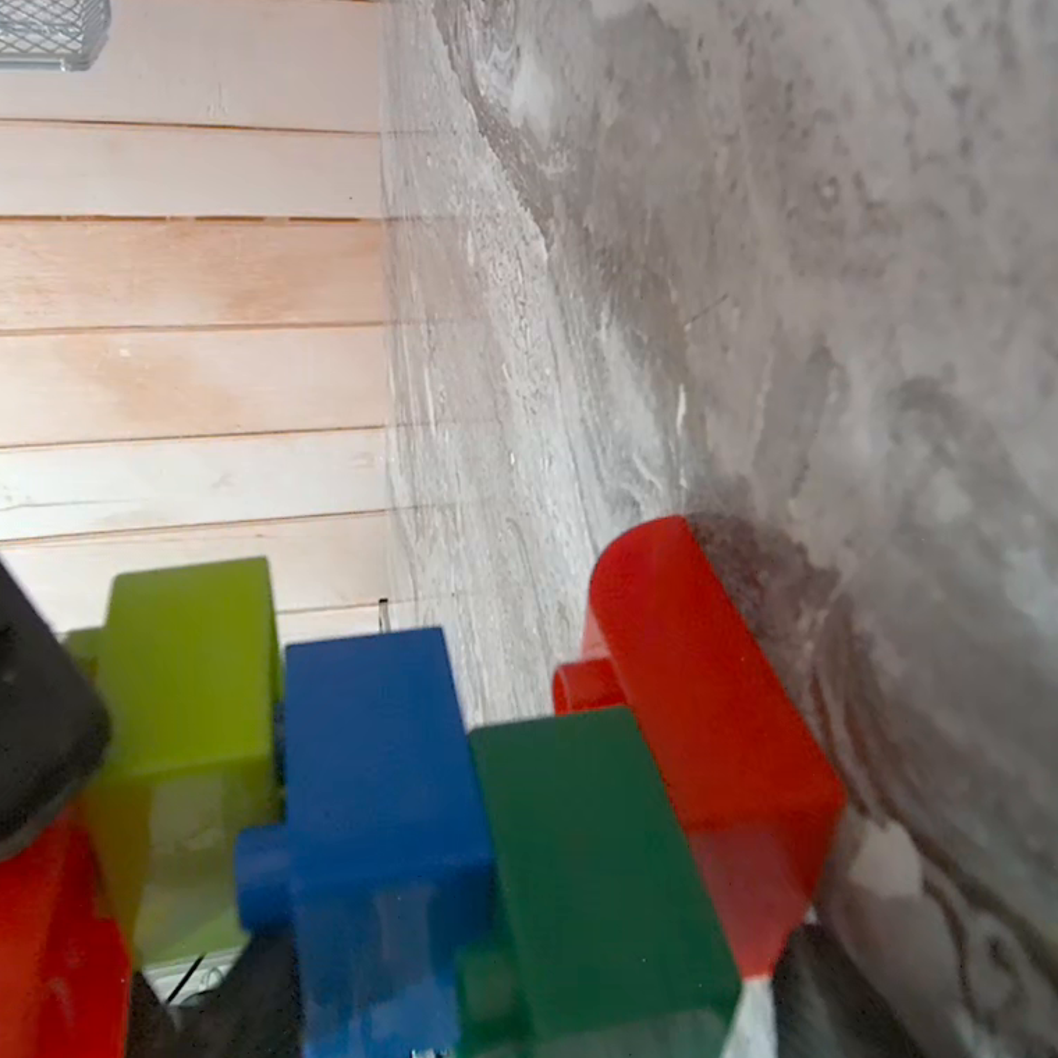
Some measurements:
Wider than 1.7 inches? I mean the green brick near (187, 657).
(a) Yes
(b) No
b

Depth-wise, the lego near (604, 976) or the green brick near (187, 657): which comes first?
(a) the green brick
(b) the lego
b

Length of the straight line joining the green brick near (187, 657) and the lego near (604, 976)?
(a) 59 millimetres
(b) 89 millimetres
a

